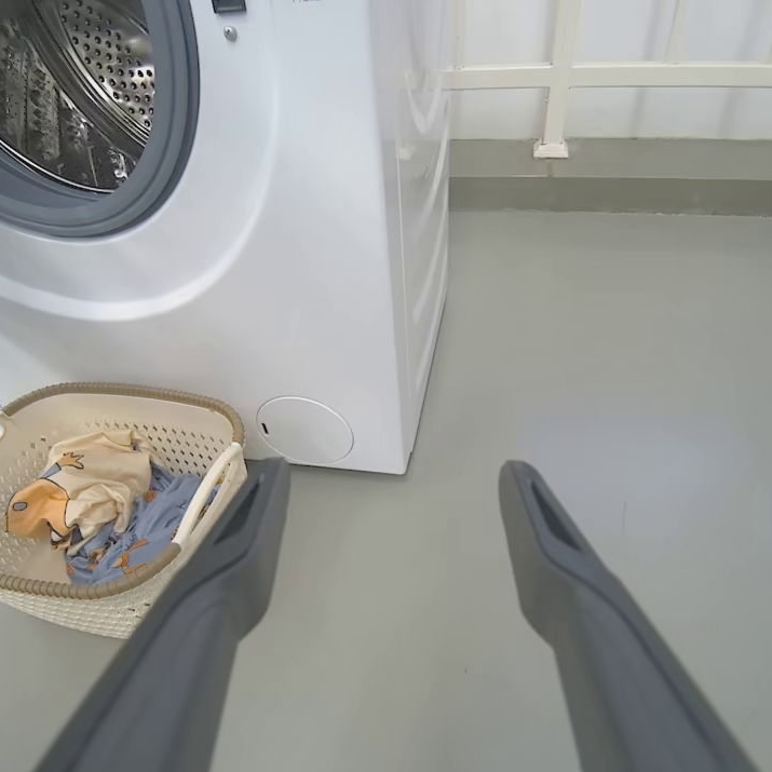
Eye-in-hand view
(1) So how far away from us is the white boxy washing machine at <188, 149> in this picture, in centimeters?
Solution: about 39.7 centimeters
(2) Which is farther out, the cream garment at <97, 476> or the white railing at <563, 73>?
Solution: the white railing
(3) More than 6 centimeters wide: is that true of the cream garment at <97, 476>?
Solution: yes
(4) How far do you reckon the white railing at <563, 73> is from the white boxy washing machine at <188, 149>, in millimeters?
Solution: about 876 millimeters
